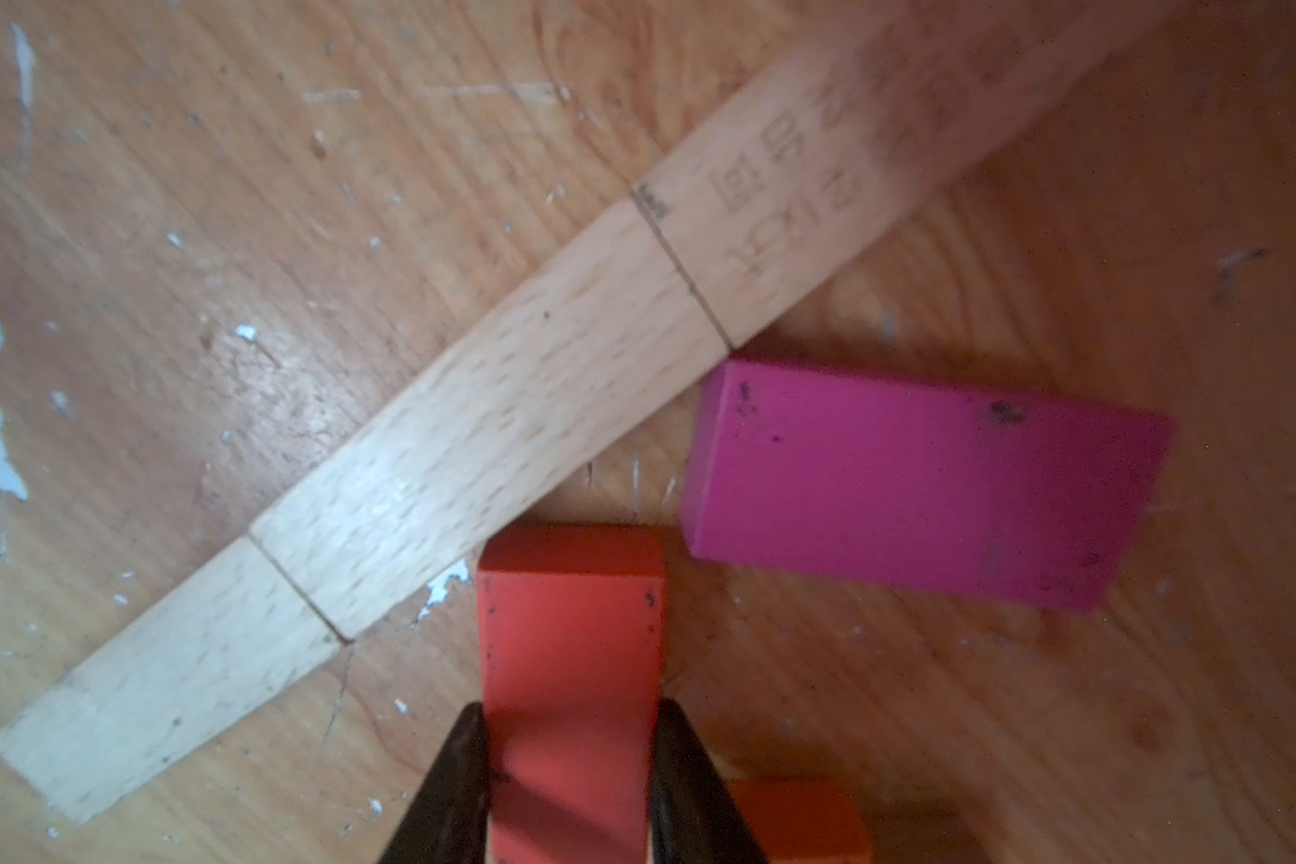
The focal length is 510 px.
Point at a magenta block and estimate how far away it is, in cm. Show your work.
Location: (976, 492)
Endpoints: (910, 587), (938, 385)
Size in pixels = √((938 - 910)² + (587 - 385)²) = 204 px
Physical size ≈ 2.8 cm
Distance from the camera = focal length × physical size / size in pixels = 510 × 2.8 / 204 = 7.0 cm
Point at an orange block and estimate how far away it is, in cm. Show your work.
Location: (569, 583)
Endpoints: (483, 694), (657, 701)
Size in pixels = √((657 - 483)² + (701 - 694)²) = 174 px
Physical size ≈ 2.8 cm
Distance from the camera = focal length × physical size / size in pixels = 510 × 2.8 / 174 = 8.2 cm
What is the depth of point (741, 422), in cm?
7.1
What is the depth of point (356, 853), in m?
0.12
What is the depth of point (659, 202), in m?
0.07
